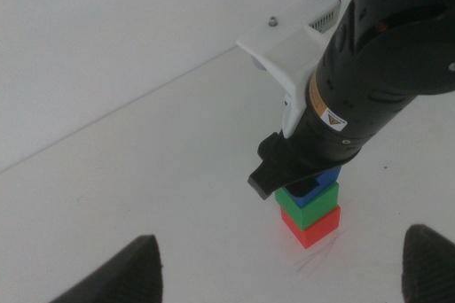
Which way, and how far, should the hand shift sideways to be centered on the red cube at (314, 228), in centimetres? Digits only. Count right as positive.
4.3
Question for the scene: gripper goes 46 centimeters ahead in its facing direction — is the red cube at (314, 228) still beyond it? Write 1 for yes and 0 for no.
0
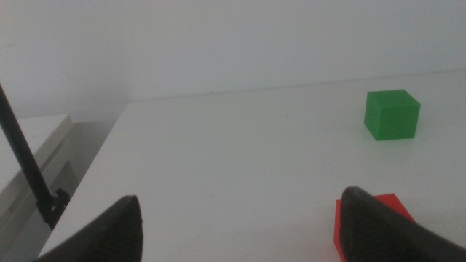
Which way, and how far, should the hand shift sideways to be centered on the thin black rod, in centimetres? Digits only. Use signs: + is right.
-26.8
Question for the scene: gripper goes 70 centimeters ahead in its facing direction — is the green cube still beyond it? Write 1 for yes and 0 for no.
0
